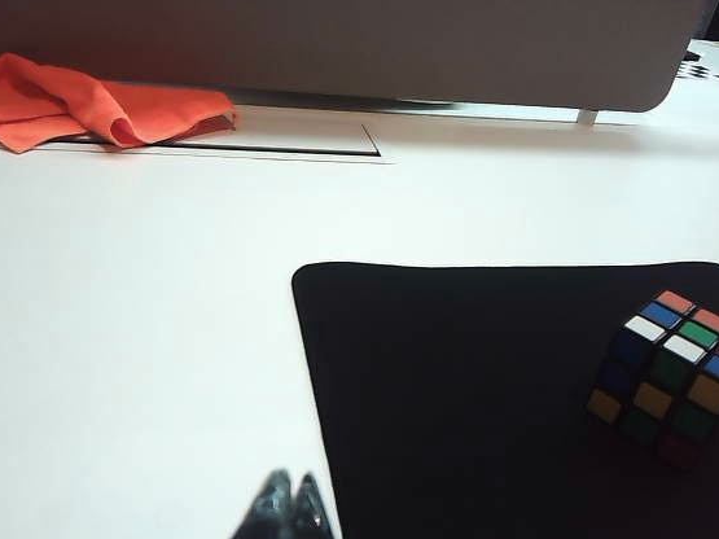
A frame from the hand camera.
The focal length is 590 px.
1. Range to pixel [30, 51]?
The depth is 603 mm.
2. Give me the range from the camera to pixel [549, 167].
639 mm or so.
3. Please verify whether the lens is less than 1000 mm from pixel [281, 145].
yes
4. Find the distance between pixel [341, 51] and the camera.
It's about 659 mm away.
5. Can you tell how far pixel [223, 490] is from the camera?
Roughly 257 mm.
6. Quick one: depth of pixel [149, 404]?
It's 291 mm away.
